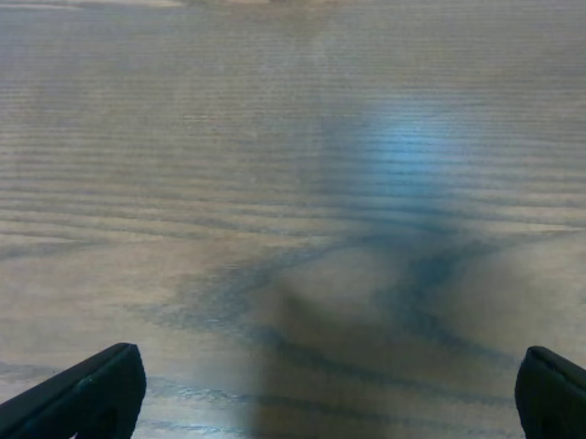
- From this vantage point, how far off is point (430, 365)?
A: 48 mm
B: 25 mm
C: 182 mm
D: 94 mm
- C
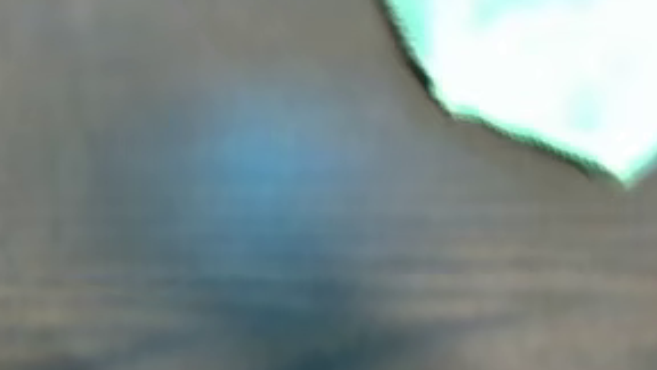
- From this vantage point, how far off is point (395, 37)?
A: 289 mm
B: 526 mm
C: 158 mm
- A
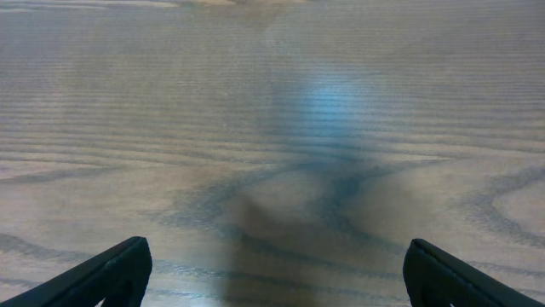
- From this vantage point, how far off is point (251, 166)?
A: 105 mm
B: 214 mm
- B
